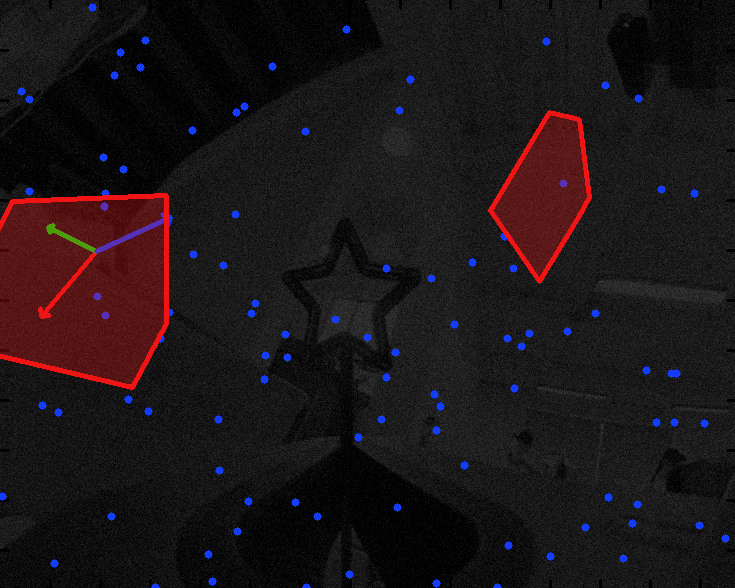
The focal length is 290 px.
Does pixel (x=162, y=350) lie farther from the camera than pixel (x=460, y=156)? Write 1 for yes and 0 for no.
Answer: 0
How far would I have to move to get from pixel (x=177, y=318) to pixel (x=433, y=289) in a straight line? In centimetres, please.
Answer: 124 centimeters.
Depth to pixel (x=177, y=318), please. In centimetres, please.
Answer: 75 centimeters.
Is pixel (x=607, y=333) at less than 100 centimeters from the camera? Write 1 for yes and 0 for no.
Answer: 0
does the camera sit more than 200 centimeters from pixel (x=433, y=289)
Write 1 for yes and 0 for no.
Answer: 0
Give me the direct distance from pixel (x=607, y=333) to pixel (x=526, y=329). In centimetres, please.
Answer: 101 centimeters.
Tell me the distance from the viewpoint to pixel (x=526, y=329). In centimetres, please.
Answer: 355 centimeters.
